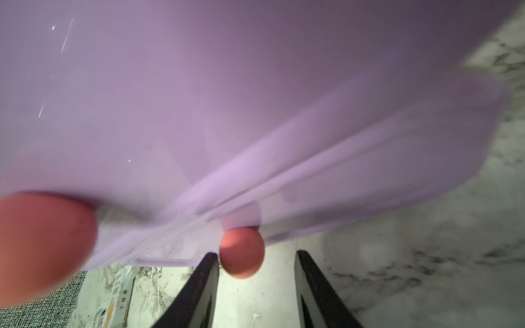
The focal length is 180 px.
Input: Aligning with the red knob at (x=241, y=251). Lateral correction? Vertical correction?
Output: Slide 0.7 centimetres left and 1.1 centimetres up.
